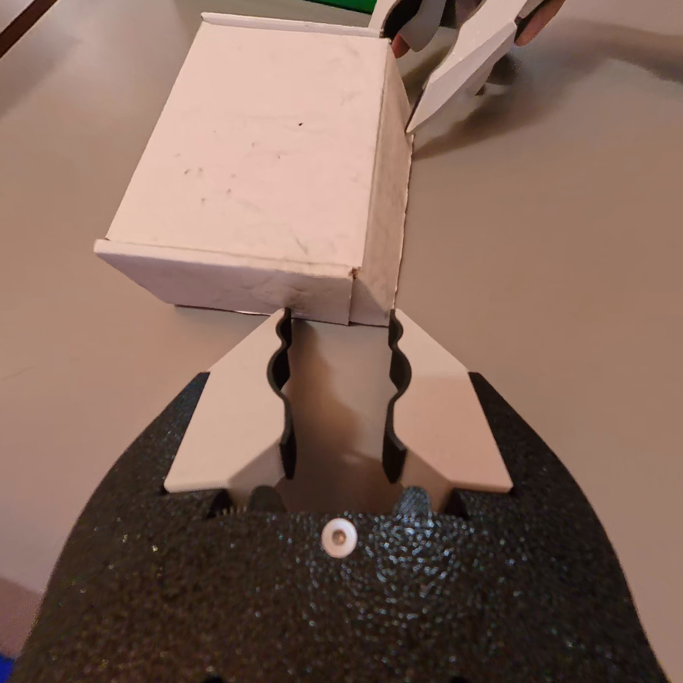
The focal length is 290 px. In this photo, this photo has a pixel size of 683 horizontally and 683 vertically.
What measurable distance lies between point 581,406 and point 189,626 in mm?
181

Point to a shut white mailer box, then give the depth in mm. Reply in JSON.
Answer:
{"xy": [258, 177], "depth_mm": 127}

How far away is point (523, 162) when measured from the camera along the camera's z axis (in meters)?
0.199

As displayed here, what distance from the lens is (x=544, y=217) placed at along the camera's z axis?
18.4 centimetres

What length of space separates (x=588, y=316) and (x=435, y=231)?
0.327 ft

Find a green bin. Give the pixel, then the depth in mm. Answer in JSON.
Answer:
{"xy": [343, 3], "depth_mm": 249}

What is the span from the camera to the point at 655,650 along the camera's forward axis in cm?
11.7

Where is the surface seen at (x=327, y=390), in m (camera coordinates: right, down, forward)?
(-0.007, 0.026, 0.151)

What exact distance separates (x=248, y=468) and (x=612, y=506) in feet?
0.558

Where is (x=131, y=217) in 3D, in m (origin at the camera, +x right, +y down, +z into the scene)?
(-0.089, -0.053, 0.121)

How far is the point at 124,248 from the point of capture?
116mm

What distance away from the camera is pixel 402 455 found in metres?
0.070

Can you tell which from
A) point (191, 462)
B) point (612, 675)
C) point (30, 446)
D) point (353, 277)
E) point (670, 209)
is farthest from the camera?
point (670, 209)

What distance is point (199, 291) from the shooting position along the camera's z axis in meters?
0.139

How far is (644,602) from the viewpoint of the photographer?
122 millimetres

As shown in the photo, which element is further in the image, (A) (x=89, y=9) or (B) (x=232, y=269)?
(A) (x=89, y=9)

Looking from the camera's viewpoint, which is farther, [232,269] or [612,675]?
[232,269]

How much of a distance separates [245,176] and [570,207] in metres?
0.201

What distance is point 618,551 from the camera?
12.8cm
